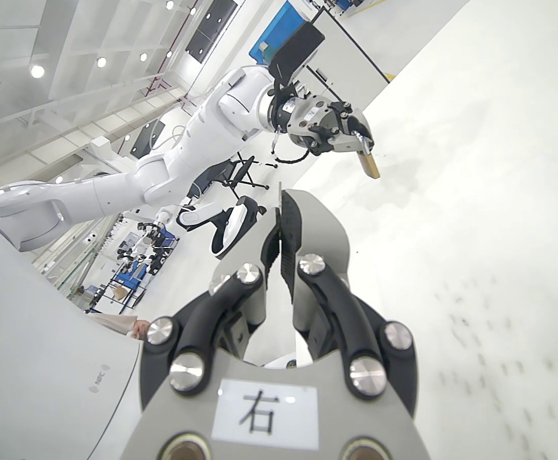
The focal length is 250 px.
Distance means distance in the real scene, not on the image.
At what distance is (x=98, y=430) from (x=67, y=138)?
606.9 cm

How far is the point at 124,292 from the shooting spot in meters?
4.75

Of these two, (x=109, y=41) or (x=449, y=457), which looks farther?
(x=109, y=41)

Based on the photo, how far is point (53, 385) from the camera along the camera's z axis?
1.009 ft

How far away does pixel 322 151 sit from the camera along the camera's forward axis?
33.0 centimetres

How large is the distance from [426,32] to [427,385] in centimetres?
326.9

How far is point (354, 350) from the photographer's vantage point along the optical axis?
0.07 meters

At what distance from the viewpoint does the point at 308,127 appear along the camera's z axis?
1.047 feet

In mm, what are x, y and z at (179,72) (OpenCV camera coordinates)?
(-2457, -3911, 5516)

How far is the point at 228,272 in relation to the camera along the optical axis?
0.09m

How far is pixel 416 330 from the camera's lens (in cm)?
23.9

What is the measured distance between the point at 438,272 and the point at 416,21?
3705 mm

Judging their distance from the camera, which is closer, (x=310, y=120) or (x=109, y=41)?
(x=310, y=120)

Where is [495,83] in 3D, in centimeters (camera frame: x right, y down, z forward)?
(28.7, -19.2, 29.5)

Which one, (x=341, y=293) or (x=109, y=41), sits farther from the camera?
(x=109, y=41)

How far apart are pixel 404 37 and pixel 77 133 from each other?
5999mm

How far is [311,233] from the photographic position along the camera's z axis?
10.1 centimetres
